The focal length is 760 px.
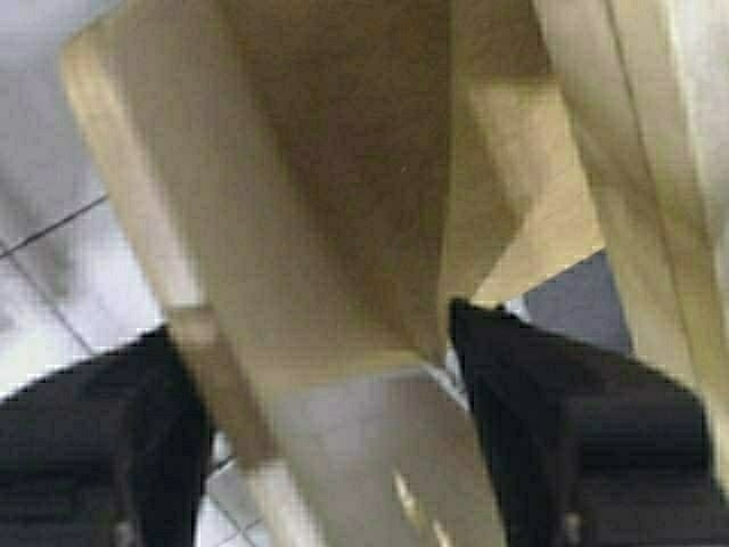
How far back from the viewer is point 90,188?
0.845 meters

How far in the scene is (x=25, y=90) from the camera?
0.781 metres

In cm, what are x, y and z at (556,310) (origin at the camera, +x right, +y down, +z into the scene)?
(28.4, 2.5, 111.4)

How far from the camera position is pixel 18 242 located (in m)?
0.841

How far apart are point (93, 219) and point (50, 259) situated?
0.221 feet

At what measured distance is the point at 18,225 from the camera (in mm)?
832

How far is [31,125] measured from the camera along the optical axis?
796 millimetres

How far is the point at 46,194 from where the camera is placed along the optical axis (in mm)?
830

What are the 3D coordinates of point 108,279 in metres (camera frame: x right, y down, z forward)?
(-0.303, -0.017, 0.896)

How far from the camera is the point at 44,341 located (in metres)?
0.898

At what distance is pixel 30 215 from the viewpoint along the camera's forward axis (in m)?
0.833

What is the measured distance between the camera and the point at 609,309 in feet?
3.778

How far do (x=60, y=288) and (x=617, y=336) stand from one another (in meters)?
0.809

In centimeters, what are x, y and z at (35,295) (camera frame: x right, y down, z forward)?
(-37.9, 0.2, 87.1)
